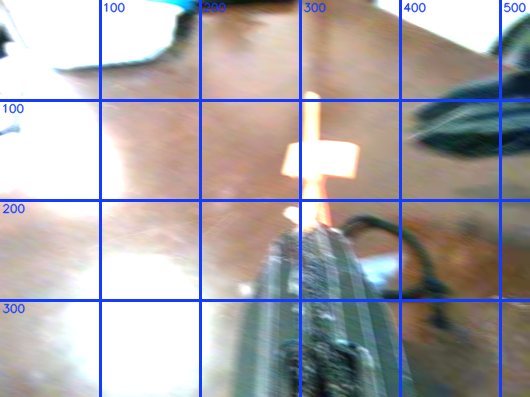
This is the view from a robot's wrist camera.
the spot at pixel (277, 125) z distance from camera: 33 centimeters.
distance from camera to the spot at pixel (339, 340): 7 centimeters.
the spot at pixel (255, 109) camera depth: 35 centimeters.
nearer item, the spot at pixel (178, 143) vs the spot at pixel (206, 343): The spot at pixel (206, 343).
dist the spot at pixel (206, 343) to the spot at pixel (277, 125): 20 centimeters.
